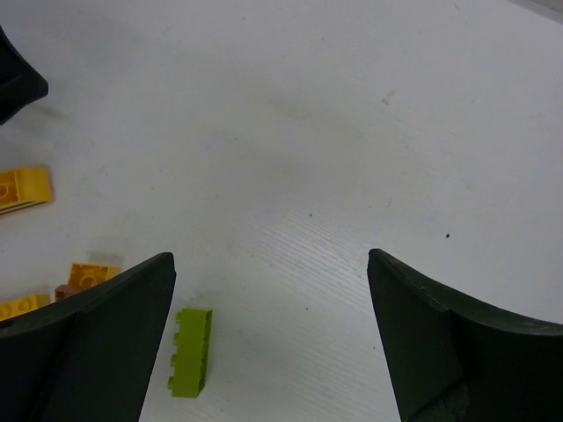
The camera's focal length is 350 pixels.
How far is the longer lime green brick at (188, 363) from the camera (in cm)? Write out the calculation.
Physical size ≈ 6.4 cm
Endpoints: (185, 397), (195, 309)
Size in the image = √((195 - 185)² + (397 - 309)²) = 89 px
Depth = focal length × physical size / size in the image = 350 × 6.4 / 89 = 25.2 cm
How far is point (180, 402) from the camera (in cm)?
28.0
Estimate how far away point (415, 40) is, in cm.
36.8
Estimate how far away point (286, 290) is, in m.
0.304
